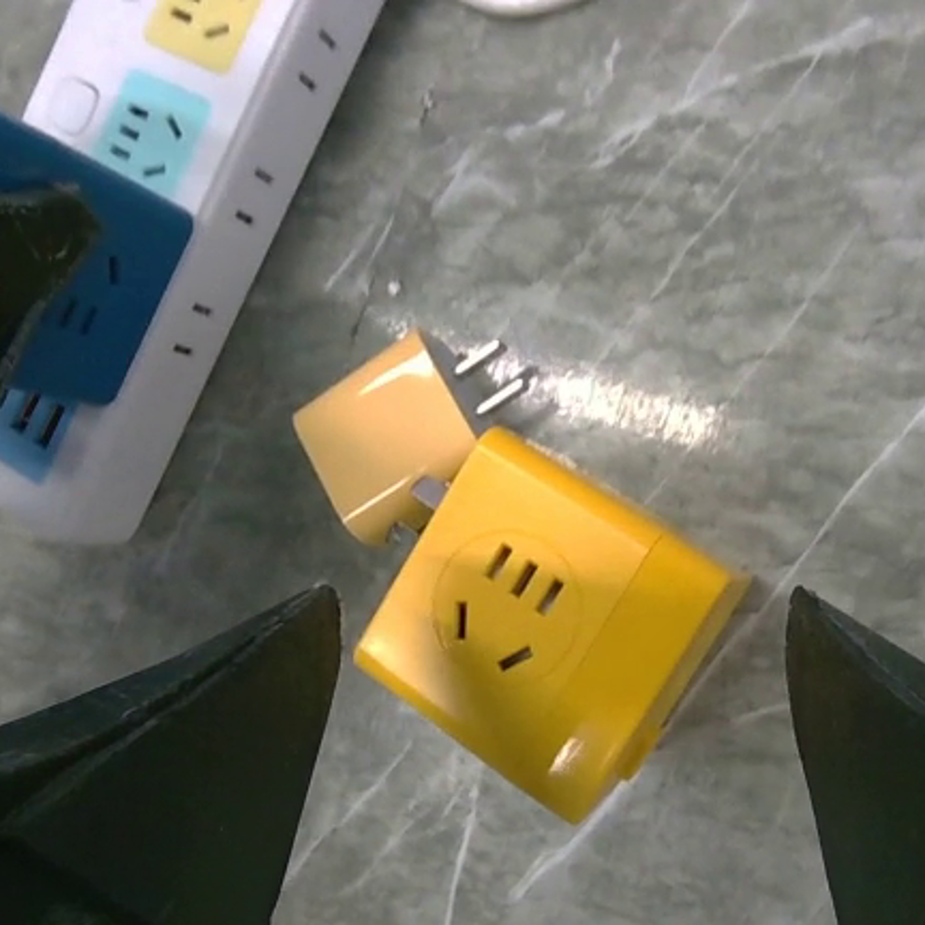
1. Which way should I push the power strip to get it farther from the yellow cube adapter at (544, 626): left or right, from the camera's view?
left
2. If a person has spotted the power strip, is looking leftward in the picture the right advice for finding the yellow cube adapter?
no
